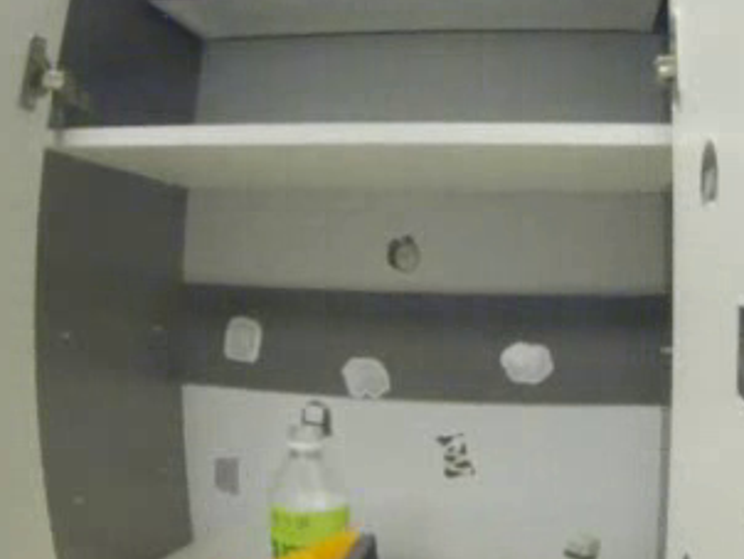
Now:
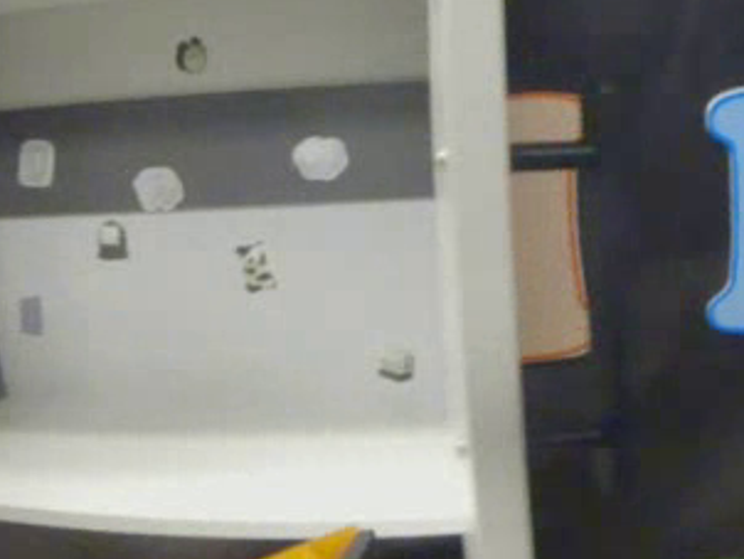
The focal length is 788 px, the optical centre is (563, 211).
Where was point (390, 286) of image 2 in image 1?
[586, 481]
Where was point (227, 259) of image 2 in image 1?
[429, 446]
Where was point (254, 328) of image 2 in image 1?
[450, 509]
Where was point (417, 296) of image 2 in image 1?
[613, 484]
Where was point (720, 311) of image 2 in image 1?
out of view
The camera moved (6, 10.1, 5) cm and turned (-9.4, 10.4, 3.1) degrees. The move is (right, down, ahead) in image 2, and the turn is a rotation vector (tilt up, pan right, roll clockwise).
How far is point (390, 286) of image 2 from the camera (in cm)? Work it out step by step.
Match in image 1: (586, 481)
Lens distortion: too large to triangulate
Estimated depth ≈ 72.3 cm
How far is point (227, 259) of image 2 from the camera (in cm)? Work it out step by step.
Match in image 1: (429, 446)
Lens distortion: too large to triangulate
Estimated depth ≈ 69.1 cm
